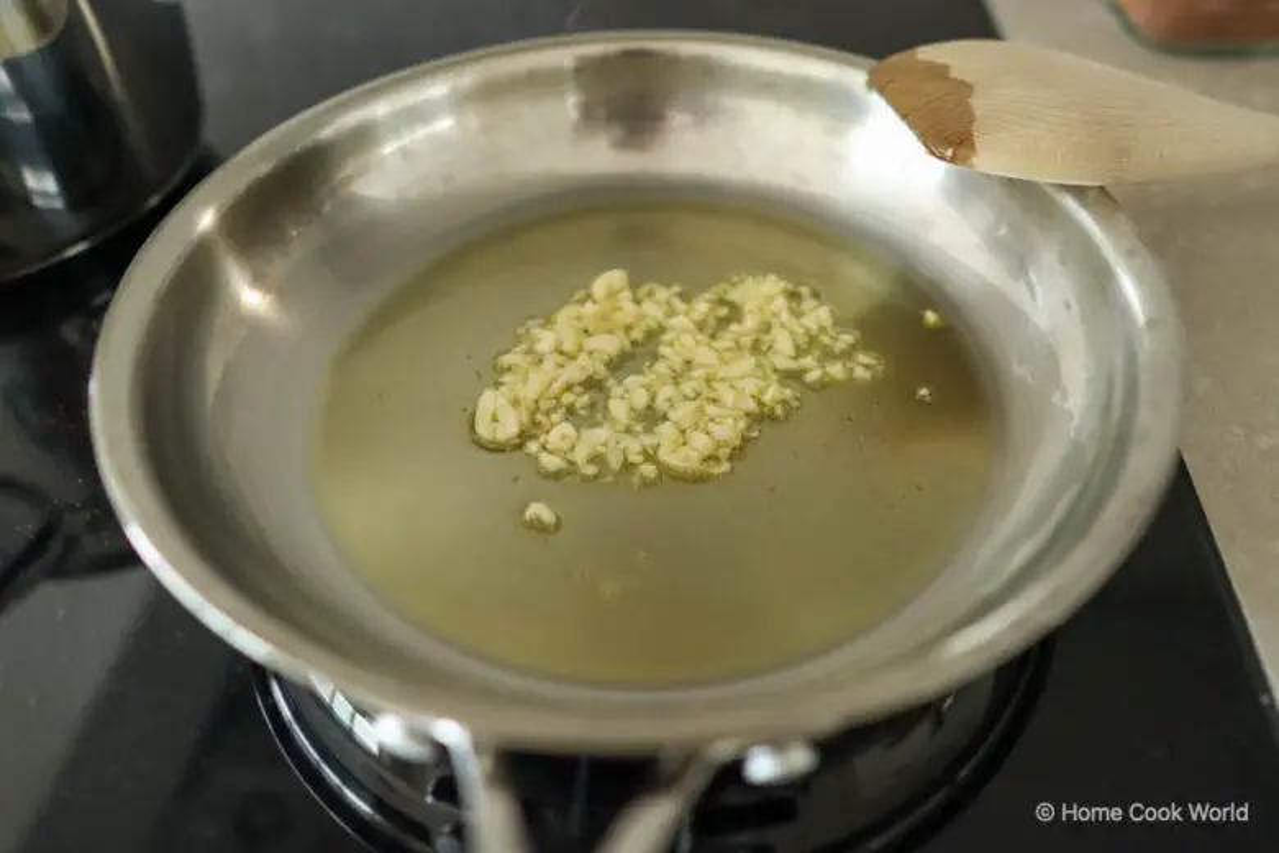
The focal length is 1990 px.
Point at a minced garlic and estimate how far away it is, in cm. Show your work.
Pixel: (669, 391)
Edge pixels: (476, 417), (856, 338)
Apparent span = √((856 - 476)² + (417 - 338)²) = 388 px
Real span ≈ 10.2 cm
Depth = focal length × real span / apparent span = 1990 × 10.2 / 388 = 52.3 cm
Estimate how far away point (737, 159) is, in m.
0.57
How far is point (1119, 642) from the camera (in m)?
0.47
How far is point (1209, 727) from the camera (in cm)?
45.3
